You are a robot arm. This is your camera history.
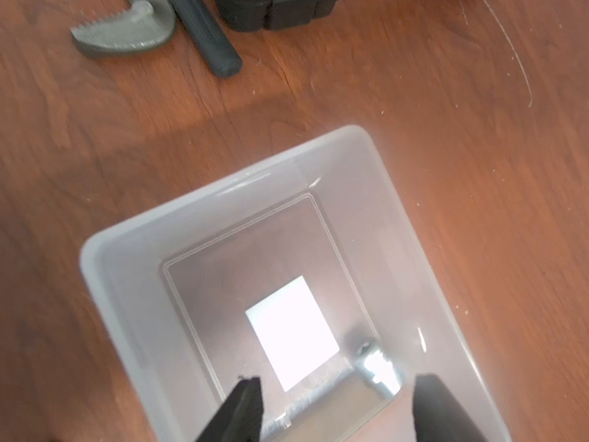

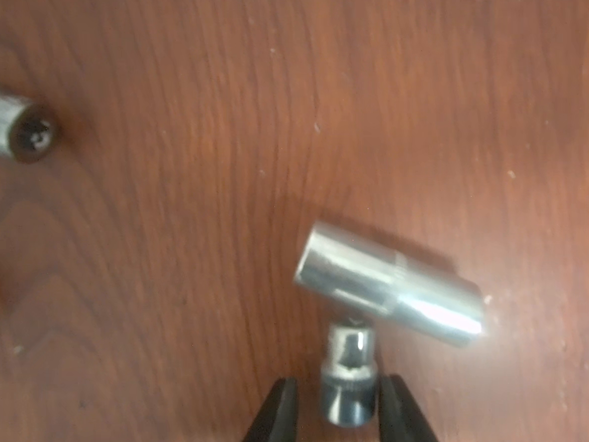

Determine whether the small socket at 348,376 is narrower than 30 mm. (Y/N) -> Y
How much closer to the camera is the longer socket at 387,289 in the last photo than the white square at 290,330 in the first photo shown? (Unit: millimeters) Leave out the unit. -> 100
